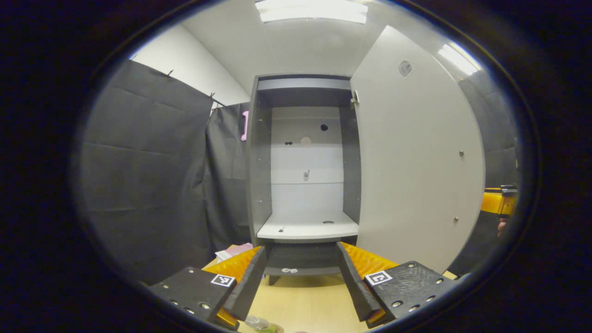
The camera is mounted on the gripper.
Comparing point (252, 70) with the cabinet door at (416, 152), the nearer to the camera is the cabinet door at (416, 152).
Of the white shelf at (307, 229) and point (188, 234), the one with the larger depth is point (188, 234).
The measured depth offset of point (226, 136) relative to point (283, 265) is 0.699 m.
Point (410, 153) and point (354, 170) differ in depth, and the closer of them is point (410, 153).
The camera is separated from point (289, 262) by 0.520 m.
